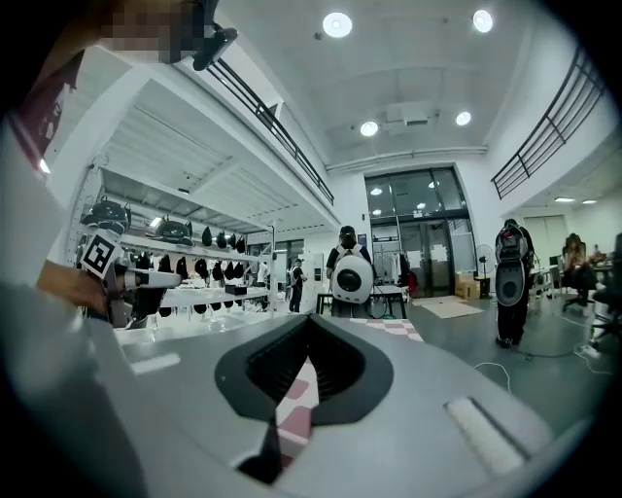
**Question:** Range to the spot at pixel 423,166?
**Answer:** 425.5 centimeters

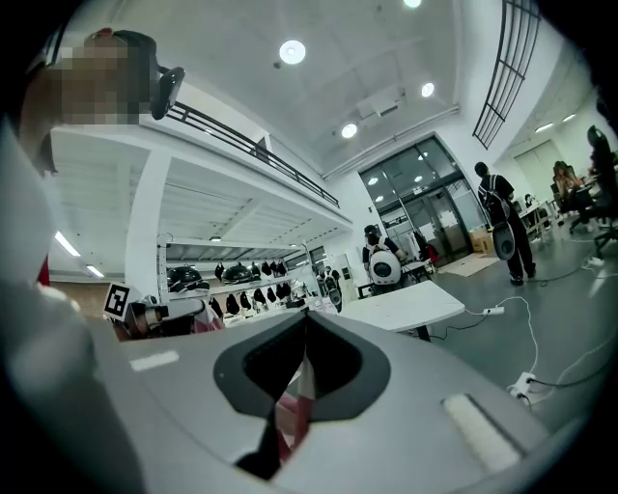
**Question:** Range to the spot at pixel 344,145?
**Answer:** 529.0 centimeters

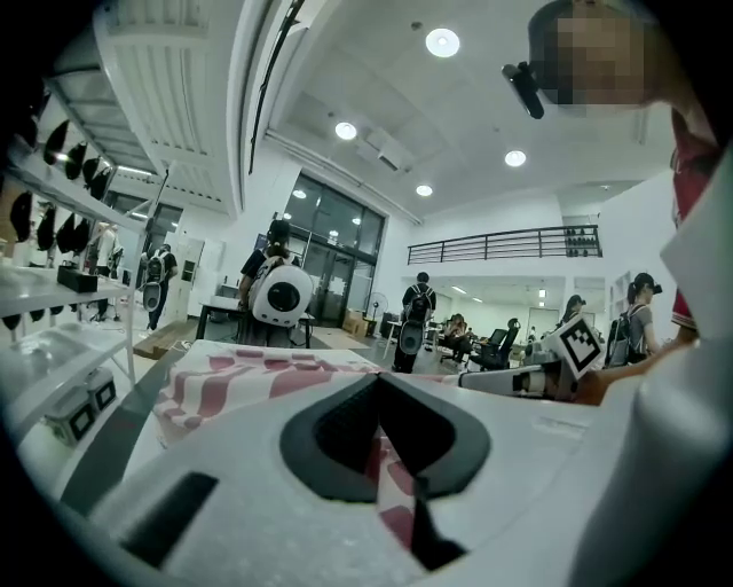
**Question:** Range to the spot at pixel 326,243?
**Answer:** 526.4 centimeters

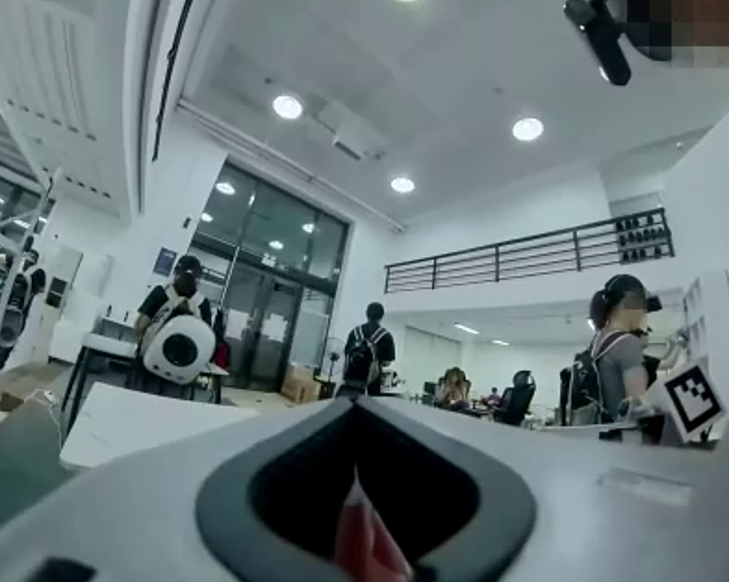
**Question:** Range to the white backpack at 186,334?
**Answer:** 124.0 centimeters

